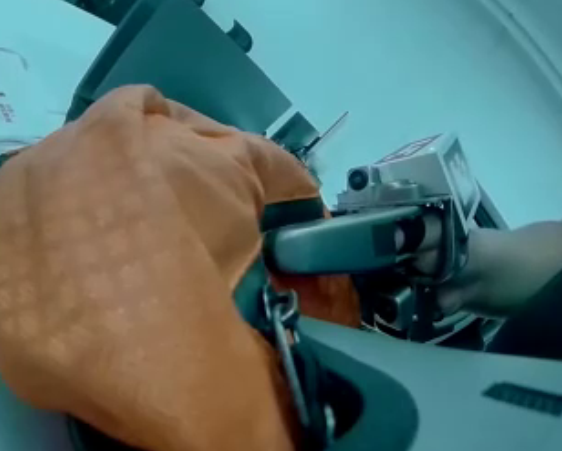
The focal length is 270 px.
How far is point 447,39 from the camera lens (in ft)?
6.001

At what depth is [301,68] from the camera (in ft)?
6.778

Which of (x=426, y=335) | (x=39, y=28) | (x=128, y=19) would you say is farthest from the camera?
(x=39, y=28)

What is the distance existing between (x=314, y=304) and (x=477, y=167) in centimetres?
255.0

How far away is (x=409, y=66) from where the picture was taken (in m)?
1.943

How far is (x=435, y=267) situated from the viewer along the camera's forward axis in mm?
195

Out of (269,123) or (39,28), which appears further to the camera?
(269,123)

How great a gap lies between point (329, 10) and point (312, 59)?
18.50 inches

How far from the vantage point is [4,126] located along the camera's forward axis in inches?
8.09

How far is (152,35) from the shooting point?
29.4 centimetres

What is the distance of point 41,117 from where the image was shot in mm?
262

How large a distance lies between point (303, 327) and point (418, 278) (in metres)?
0.145

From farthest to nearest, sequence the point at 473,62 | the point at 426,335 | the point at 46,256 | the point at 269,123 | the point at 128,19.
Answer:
the point at 473,62, the point at 269,123, the point at 128,19, the point at 426,335, the point at 46,256

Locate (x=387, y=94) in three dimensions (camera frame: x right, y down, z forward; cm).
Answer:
(89.0, -102.2, 202.9)

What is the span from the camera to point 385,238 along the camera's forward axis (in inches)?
6.30

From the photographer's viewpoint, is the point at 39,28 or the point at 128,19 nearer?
the point at 128,19

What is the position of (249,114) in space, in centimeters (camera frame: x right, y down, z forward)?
(-9.1, -33.4, 77.8)

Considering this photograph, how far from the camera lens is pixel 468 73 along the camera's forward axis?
6.184 feet

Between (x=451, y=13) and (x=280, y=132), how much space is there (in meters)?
1.934

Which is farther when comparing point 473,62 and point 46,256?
point 473,62

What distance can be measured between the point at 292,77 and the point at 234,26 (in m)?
0.651

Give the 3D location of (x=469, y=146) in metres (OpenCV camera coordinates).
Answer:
(1.572, -0.582, 2.043)

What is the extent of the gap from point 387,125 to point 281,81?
944mm
